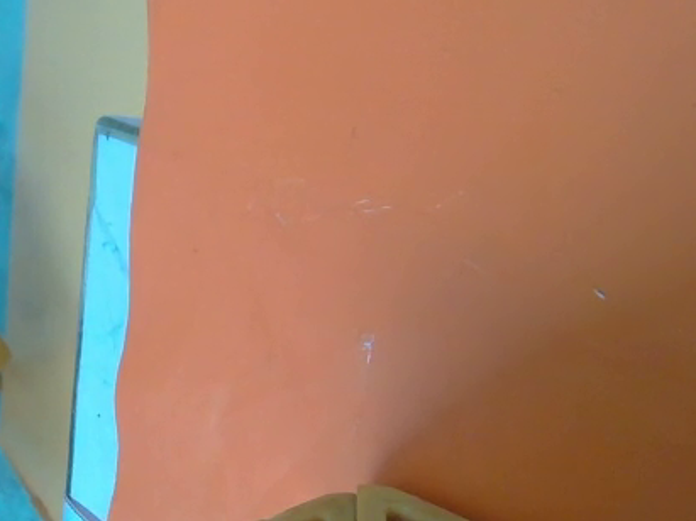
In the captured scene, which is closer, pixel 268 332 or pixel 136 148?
pixel 268 332

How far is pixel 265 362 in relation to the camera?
103 millimetres

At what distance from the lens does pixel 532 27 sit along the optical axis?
7.2 centimetres

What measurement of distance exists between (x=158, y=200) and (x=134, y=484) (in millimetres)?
56

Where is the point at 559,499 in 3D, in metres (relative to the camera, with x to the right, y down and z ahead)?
(0.024, 0.027, 0.073)

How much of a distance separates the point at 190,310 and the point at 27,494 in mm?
299

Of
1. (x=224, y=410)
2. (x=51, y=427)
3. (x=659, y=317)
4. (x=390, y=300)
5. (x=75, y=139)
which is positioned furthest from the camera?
(x=51, y=427)

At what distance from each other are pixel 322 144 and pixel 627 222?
42mm

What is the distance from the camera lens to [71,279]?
0.30 m

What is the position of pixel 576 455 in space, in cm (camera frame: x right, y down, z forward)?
(2.5, 2.1, 7.2)

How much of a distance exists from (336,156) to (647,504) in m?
0.06

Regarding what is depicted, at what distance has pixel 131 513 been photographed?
5.14 inches

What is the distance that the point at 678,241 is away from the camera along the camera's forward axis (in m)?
0.06

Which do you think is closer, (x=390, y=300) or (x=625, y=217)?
(x=625, y=217)

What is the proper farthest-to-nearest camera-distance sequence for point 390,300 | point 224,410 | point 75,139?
point 75,139 > point 224,410 > point 390,300

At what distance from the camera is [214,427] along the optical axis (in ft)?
0.37

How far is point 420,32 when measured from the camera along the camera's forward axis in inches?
3.19

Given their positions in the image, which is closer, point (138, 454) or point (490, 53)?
point (490, 53)

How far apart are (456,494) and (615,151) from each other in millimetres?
46

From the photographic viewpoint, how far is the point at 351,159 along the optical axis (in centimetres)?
8.9

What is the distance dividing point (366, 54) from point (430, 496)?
58mm

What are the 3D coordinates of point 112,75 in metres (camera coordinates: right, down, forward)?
(-0.093, -0.073, 0.265)

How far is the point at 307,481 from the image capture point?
3.93 inches
